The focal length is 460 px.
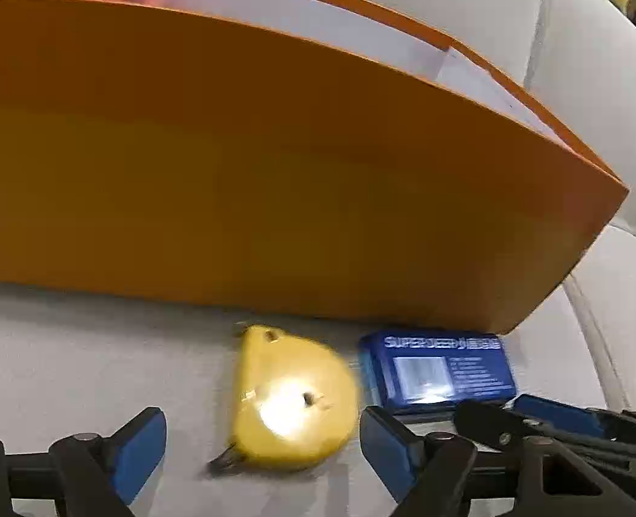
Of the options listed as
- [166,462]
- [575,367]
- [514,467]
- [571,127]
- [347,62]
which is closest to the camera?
[514,467]

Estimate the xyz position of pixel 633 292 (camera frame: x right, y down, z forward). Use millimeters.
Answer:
(345, 25, 410)

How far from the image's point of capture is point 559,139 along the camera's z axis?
0.23m

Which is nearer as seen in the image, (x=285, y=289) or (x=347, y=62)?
(x=347, y=62)

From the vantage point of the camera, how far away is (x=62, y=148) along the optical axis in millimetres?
115

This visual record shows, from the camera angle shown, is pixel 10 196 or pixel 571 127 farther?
pixel 571 127

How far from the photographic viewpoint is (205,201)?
0.14 metres

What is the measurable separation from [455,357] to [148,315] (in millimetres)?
138

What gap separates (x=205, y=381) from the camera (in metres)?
0.17

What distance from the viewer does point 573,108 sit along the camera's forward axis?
0.43m

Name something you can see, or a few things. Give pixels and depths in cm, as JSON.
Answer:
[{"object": "yellow tape measure", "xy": [291, 419], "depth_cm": 14.9}, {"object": "orange box", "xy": [236, 175], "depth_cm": 13.6}]

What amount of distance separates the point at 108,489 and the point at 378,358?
139 mm

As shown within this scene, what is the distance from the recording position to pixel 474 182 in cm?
15.5

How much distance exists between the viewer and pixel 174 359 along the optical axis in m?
0.17

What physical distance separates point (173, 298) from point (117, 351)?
1.19 inches

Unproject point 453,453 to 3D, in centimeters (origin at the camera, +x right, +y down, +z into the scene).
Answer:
(3.1, 4.2, 9.1)

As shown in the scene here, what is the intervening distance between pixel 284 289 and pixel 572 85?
0.43m

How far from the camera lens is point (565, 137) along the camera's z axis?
0.730ft
